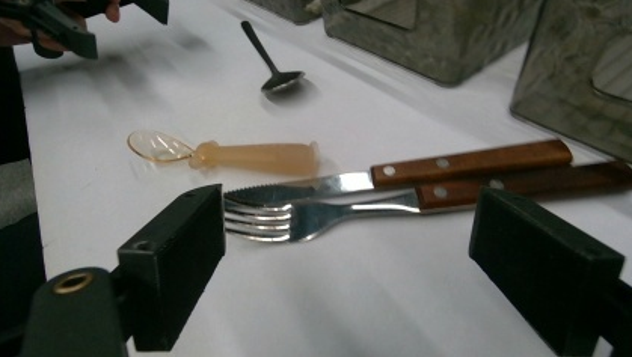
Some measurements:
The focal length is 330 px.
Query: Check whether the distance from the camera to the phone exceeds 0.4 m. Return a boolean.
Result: Can't see any phone
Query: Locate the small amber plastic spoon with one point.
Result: (x=252, y=157)
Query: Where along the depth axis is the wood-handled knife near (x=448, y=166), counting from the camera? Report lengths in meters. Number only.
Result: 0.166
